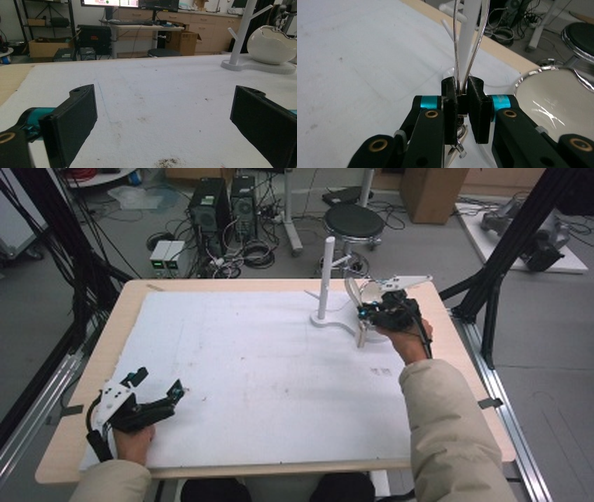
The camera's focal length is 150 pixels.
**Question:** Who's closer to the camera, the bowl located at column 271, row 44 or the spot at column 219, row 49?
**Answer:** The bowl located at column 271, row 44

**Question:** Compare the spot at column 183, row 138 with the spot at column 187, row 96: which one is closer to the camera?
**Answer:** The spot at column 183, row 138

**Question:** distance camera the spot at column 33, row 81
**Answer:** About 29.0 centimeters

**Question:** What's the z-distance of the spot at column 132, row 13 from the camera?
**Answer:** About 187.7 centimeters

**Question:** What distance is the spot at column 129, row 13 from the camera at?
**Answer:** About 186.2 centimeters

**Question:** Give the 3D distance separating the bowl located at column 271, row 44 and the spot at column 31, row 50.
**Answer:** About 245.3 centimeters

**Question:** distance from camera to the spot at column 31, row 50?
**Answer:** About 197.4 centimeters

